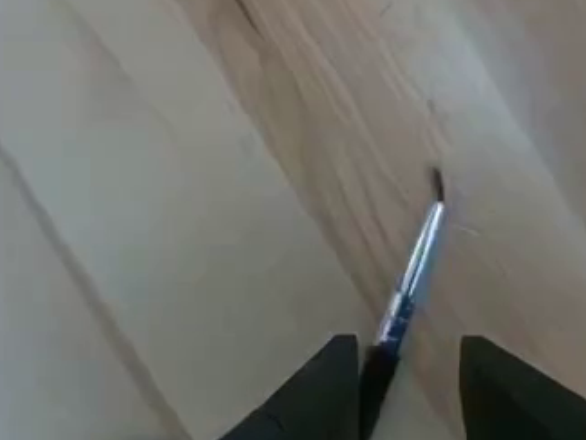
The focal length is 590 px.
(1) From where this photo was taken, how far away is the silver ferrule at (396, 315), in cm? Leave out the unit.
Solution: 11.1
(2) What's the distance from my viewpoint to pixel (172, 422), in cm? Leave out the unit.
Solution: 11.5
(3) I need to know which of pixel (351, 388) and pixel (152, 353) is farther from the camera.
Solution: pixel (152, 353)
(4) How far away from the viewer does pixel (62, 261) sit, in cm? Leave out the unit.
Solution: 11.8
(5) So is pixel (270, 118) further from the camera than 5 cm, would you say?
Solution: yes
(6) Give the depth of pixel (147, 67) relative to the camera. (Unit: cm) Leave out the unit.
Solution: 11.7
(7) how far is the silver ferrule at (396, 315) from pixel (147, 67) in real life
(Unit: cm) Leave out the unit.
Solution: 6.7
